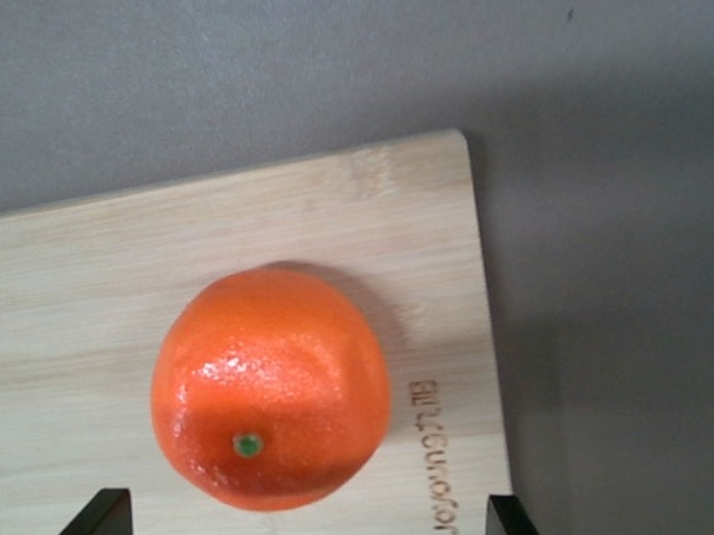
If the camera had to dodge the bamboo cutting board @ <6, 332>, which way should it dodge, left or right?
[1] right
[2] left
Answer:
[1]
Turning the picture 90 degrees clockwise into portrait, which half would hold the bamboo cutting board @ <6, 332>, the bottom or top?
[1] bottom
[2] top
Answer:
[2]
